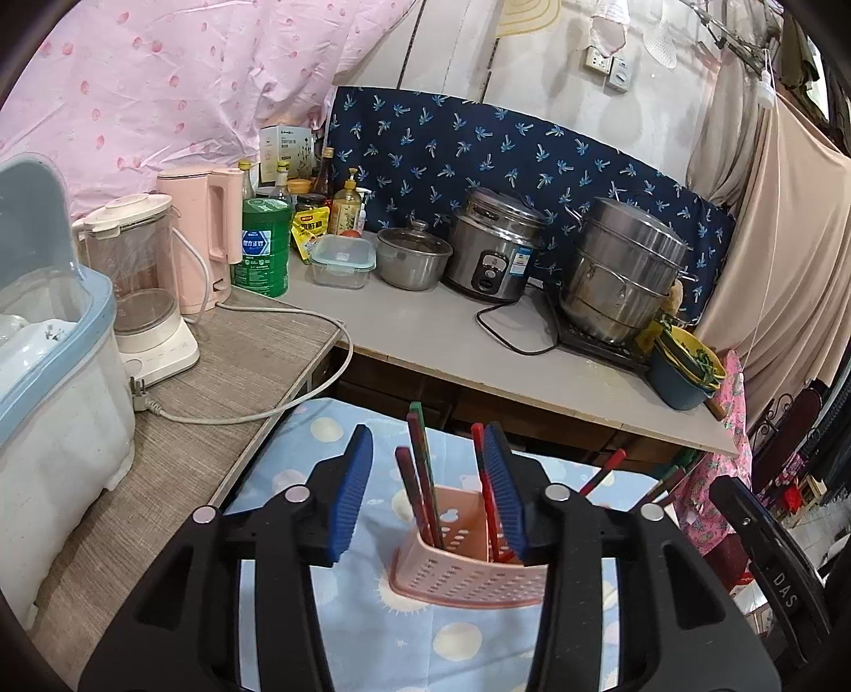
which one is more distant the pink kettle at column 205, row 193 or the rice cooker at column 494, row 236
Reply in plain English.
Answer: It would be the rice cooker.
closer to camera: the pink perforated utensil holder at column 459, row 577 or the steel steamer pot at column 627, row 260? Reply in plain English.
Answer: I'd say the pink perforated utensil holder.
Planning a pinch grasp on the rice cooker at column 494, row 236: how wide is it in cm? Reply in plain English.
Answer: Close to 22.0 centimetres.
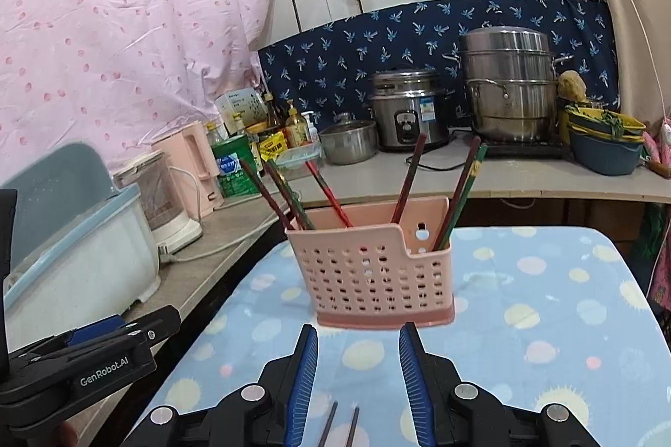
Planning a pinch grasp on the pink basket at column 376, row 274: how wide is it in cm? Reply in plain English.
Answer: Close to 17.7 centimetres.
